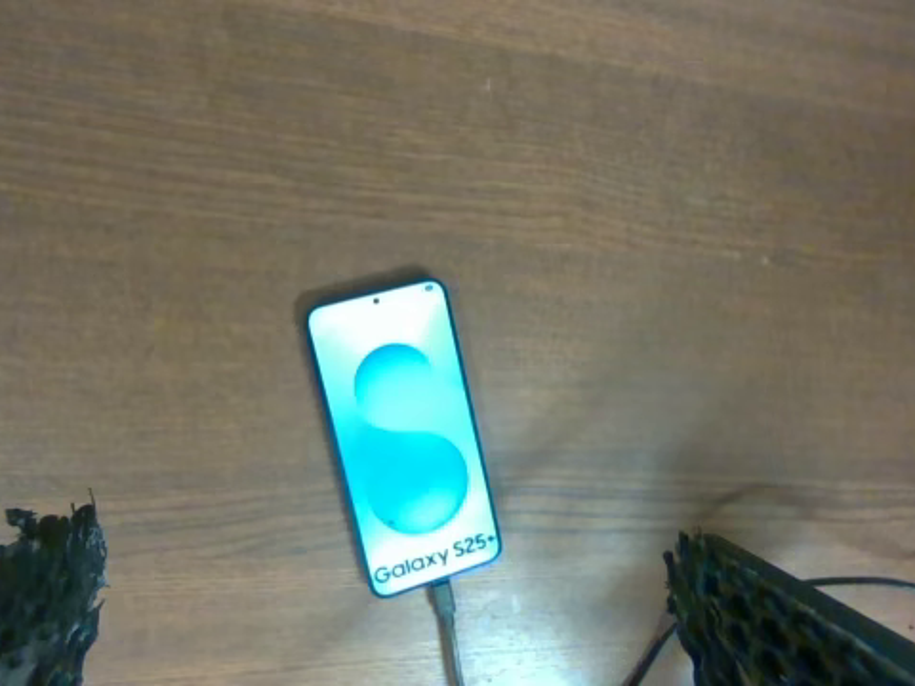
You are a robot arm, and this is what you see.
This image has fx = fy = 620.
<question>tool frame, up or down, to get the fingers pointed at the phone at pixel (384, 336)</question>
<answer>down</answer>
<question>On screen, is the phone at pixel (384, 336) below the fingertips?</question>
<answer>no</answer>
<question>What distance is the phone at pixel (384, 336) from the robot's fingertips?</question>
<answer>approximately 22.3 centimeters</answer>
